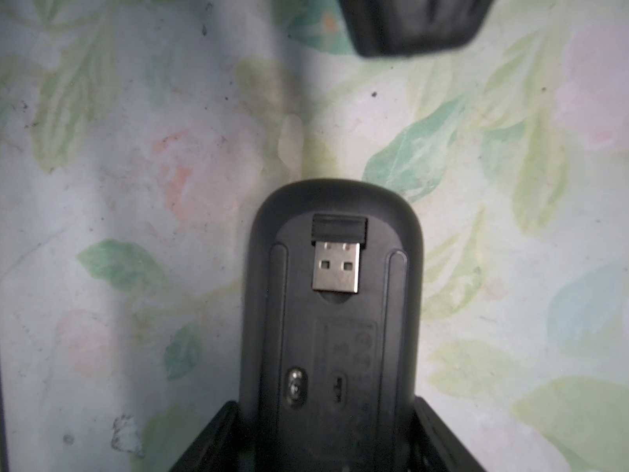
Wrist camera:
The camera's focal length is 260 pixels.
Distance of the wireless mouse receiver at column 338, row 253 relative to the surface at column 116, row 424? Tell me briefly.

Around 10.9 cm, point to point.

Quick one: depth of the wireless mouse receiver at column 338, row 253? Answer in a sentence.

That's 7.2 cm.

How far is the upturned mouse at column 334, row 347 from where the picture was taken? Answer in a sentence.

The camera is 7.0 cm from the upturned mouse at column 334, row 347.

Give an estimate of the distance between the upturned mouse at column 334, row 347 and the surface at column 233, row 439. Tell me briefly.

About 4.2 cm, straight-line.

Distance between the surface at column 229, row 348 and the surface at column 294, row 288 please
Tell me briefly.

4.4 cm

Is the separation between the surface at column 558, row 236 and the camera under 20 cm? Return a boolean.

true

